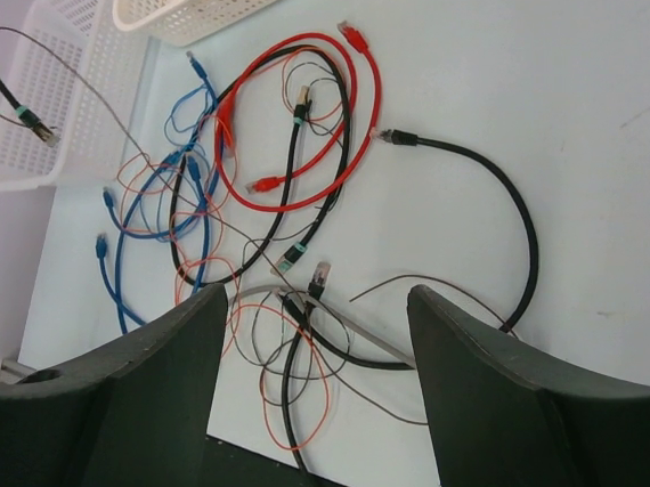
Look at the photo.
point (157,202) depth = 60.2 centimeters
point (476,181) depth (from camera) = 36.5 centimeters
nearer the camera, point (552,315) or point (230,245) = Point (552,315)
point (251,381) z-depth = 45.2 centimeters
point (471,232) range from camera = 36.0 centimeters
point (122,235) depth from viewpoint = 62.9 centimeters
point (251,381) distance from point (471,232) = 26.1 centimeters
